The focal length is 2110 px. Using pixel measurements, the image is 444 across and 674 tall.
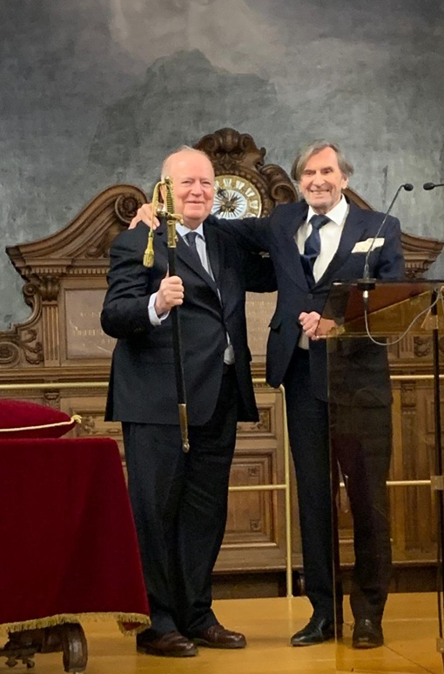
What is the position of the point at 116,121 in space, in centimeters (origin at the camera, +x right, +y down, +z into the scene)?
(-75, -152, 1488)

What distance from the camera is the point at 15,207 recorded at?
14754 millimetres

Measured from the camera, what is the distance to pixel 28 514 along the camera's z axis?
496 centimetres

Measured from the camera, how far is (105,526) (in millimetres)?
5138

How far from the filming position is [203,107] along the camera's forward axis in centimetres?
1496

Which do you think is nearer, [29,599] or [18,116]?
[29,599]

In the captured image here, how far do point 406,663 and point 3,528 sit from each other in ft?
3.20

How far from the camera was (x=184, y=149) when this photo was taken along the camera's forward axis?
20.8ft

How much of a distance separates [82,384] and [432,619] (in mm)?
4063

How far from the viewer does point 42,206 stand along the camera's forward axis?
14754mm

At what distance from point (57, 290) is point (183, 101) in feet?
6.50

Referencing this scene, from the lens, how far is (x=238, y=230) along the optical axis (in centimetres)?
661

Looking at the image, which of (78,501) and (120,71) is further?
(120,71)

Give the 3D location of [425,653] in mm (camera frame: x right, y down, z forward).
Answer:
(455, 710, 4728)

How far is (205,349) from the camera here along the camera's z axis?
6.13 metres

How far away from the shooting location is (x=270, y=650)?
5913mm

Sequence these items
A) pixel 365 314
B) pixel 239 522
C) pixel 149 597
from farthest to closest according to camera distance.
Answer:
pixel 239 522, pixel 149 597, pixel 365 314

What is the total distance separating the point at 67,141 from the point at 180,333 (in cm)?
887

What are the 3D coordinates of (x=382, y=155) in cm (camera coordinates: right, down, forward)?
(115, -131, 1516)

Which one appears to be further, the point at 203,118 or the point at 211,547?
the point at 203,118

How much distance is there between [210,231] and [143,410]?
2.22 ft

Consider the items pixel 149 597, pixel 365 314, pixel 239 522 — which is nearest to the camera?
pixel 365 314

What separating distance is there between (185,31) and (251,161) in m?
1.29
